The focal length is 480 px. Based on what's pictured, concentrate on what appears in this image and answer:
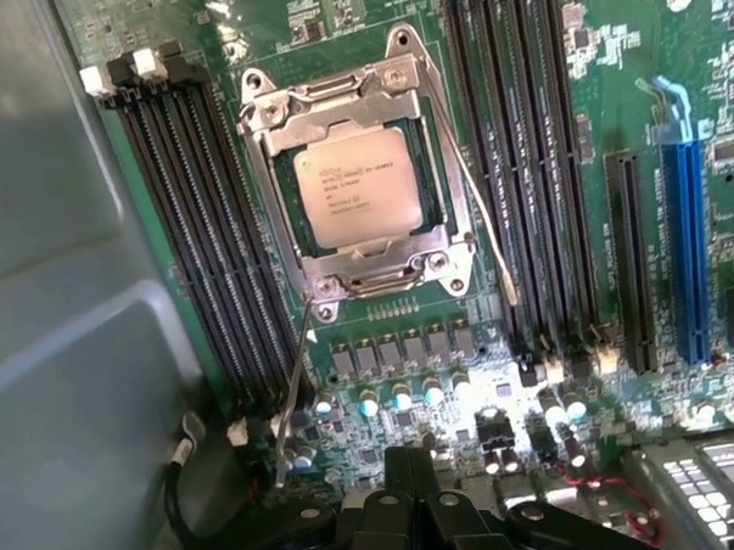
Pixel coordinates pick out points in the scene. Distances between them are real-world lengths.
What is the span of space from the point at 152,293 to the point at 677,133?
0.681 feet

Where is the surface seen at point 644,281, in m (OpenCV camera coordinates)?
(0.106, 0.003, 0.180)

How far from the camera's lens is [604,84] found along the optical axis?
6.66 inches

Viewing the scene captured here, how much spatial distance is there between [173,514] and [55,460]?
0.06 meters

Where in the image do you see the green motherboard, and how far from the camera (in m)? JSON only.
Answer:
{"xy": [594, 105], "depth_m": 0.172}

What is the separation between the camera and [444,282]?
0.639ft

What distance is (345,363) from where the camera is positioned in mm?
203

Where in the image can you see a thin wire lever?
(292, 386)

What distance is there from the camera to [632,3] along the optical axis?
0.16m

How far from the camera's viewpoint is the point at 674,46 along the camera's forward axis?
6.44 inches

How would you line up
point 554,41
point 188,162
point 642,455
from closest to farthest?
point 554,41 < point 188,162 < point 642,455

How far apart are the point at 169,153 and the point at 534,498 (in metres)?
0.21

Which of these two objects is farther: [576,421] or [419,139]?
[576,421]

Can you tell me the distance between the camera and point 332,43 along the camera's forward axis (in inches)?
6.78

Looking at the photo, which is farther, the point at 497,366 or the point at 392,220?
the point at 497,366

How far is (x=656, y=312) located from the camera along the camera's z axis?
194 millimetres

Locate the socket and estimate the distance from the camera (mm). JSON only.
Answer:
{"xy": [405, 85], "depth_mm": 169}

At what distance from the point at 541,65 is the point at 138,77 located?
0.14 m

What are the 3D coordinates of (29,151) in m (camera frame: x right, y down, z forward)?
(-0.107, -0.039, 0.153)

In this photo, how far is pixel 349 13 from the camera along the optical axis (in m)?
0.17
